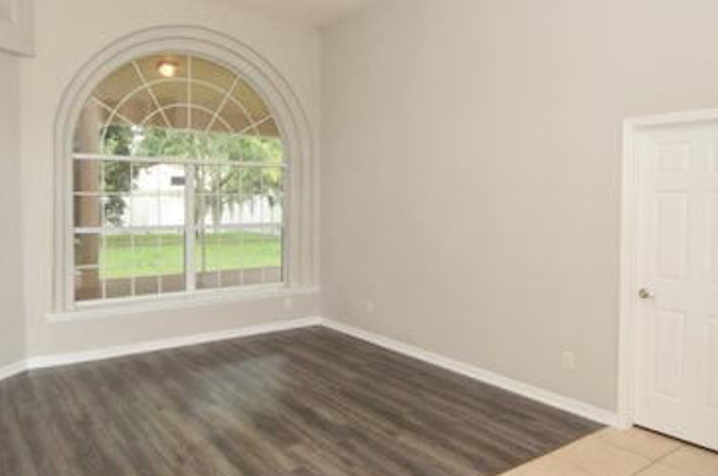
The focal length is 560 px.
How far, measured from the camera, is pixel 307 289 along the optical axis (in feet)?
21.6

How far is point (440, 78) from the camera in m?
4.98

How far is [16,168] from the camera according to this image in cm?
484

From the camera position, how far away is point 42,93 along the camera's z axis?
16.1 feet

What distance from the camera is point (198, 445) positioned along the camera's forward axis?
3485mm

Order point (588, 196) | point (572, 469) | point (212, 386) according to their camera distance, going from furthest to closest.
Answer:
point (212, 386)
point (588, 196)
point (572, 469)

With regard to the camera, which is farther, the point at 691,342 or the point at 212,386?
the point at 212,386

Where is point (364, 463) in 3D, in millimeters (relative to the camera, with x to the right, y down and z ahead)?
(36, 1301, 3256)

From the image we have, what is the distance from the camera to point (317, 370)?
16.3 ft

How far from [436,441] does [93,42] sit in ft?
14.8

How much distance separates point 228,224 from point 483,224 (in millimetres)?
2931

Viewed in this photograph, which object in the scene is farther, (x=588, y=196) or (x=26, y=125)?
(x=26, y=125)

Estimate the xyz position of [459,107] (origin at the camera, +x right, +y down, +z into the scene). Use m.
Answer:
(0.87, -1.13, 4.79)

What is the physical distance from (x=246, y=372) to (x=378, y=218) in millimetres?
2022

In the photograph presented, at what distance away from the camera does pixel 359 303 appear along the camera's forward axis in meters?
6.10

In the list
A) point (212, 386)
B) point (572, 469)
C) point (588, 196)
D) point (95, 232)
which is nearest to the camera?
point (572, 469)

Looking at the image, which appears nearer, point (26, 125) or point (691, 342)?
point (691, 342)

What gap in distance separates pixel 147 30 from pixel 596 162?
4286mm

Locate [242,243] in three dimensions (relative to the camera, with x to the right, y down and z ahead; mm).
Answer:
(-1306, 62, 6310)

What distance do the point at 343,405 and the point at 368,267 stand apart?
2029 mm

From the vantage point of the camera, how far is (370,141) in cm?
585

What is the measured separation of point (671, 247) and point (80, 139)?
504 centimetres

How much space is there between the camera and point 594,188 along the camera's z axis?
12.5 feet
